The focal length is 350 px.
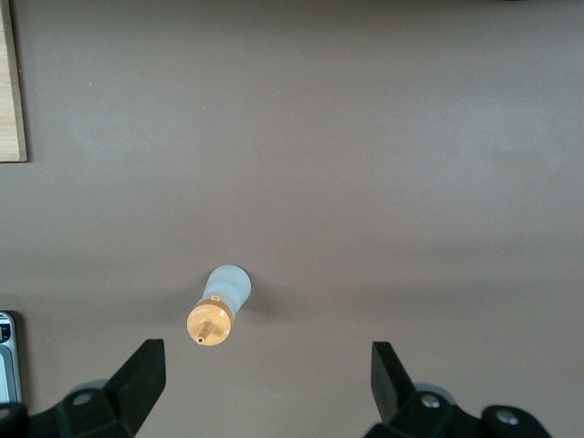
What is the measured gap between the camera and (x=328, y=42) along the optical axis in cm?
53.3

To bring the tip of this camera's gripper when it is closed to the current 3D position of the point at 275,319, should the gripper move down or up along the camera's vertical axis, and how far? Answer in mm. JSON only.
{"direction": "down", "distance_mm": 105}

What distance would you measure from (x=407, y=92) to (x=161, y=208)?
0.425m

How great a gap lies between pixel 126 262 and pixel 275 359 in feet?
0.963

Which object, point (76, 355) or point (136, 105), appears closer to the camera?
point (136, 105)

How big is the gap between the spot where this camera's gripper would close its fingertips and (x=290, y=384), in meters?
0.490

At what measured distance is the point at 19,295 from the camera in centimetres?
57.8

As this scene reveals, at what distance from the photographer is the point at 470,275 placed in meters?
0.579

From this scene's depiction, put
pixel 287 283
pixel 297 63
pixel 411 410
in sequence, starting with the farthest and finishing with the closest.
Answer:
pixel 287 283
pixel 297 63
pixel 411 410

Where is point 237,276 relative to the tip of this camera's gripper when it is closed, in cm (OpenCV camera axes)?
(-7.5, 2.6, 37.4)

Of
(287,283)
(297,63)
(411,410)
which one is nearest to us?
(411,410)

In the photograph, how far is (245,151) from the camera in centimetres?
55.2

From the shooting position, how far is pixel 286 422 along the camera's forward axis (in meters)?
0.610

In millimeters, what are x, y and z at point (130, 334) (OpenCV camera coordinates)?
(-275, 191, 588)

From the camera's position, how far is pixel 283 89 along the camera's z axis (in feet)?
1.774

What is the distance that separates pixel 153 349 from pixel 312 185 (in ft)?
1.450

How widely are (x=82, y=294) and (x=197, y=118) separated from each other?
346 millimetres

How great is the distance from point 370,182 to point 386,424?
49.2 cm

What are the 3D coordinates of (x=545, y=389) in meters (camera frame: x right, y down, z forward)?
(0.434, 0.292, 0.606)

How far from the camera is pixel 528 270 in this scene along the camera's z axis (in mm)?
579

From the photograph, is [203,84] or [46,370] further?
[46,370]

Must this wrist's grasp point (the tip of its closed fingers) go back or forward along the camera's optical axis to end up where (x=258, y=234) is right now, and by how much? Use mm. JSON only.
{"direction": "forward", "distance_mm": 405}

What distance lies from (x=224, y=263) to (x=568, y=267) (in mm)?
570

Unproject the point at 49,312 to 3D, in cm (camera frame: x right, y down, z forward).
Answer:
(-40.7, 15.4, 58.2)

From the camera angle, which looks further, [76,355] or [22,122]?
[76,355]

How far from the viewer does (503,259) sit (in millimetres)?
577

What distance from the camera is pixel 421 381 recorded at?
602 mm
